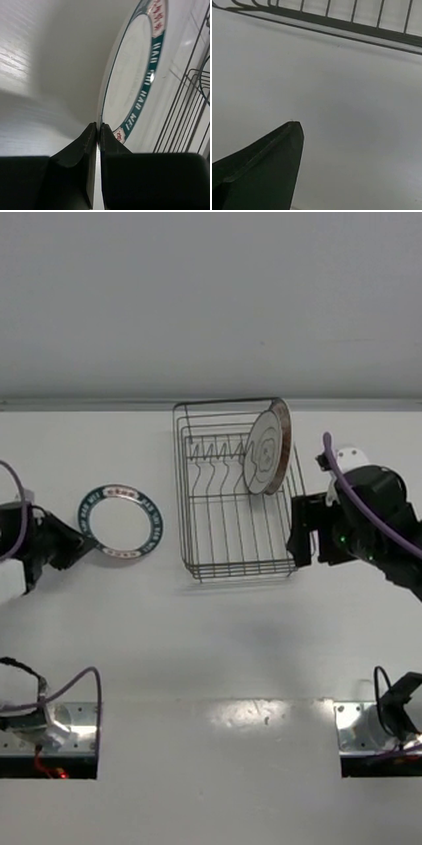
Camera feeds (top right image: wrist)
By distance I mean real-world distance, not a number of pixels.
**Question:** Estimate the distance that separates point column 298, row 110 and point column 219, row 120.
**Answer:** 10.7cm.

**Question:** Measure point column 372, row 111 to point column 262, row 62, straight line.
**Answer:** 14.9cm.

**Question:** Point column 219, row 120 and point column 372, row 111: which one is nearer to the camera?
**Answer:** Point column 372, row 111.

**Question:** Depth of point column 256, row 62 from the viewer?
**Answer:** 43.9cm.

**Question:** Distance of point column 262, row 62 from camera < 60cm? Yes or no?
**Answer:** Yes.

